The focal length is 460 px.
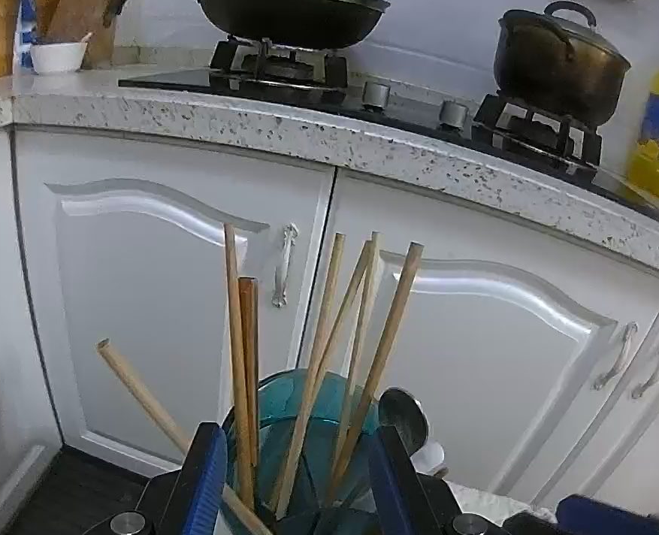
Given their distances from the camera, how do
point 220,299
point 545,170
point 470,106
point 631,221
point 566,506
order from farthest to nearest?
point 470,106, point 220,299, point 545,170, point 631,221, point 566,506

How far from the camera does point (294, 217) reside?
1.691 feet

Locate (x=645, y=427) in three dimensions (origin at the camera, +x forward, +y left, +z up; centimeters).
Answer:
(56.0, -49.4, -22.4)

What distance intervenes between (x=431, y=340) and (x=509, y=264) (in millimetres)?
135

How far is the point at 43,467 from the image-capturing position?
2.381ft

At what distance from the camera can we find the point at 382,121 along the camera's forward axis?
51.7cm

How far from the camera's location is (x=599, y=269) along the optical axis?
478 millimetres

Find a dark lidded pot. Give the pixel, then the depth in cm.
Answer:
[562, 62], 57.0 cm

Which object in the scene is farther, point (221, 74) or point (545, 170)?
point (221, 74)

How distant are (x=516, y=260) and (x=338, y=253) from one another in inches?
12.24

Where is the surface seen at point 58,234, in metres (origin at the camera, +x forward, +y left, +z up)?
(0.577, 0.380, 0.057)

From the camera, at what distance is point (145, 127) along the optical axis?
1.541 ft

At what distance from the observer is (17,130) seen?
1.674 feet

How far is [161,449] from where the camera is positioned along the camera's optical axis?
746 mm

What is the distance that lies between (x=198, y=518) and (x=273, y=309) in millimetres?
491

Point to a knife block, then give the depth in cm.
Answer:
[92, 10], 72.9 cm

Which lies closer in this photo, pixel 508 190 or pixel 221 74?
pixel 508 190

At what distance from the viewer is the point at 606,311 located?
1.641 ft

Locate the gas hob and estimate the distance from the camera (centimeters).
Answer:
[287, 70], 70.4 centimeters

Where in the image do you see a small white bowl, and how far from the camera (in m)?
(58, 57), 0.679 m

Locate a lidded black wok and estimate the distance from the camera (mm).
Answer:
(289, 10), 603 mm

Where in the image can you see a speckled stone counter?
(225, 116)

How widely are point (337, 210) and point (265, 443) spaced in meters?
0.295
